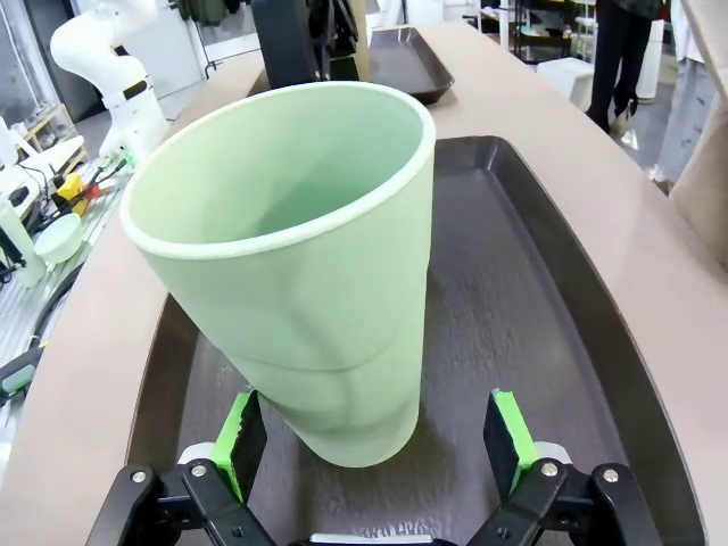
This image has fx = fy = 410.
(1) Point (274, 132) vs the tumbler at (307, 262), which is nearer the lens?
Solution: the tumbler at (307, 262)
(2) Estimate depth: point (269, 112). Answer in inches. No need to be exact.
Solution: 5 in
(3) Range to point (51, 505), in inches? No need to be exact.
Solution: 7 in
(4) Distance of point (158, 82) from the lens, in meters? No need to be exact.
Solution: 3.60 m
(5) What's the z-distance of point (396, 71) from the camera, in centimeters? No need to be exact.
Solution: 58 cm
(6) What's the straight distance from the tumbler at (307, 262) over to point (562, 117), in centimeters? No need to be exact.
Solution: 47 cm
